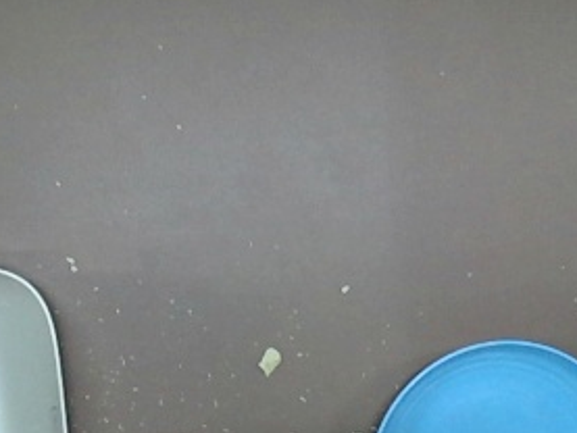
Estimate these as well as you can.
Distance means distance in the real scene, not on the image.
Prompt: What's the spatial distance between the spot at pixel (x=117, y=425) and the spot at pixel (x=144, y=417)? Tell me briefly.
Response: Approximately 0.020 m.

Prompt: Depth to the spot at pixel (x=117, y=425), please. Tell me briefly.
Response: It's roughly 0.563 m from the lens.

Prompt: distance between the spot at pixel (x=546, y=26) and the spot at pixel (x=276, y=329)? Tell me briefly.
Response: Roughly 0.297 m in a straight line.

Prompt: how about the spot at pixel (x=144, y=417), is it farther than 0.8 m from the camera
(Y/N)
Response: N

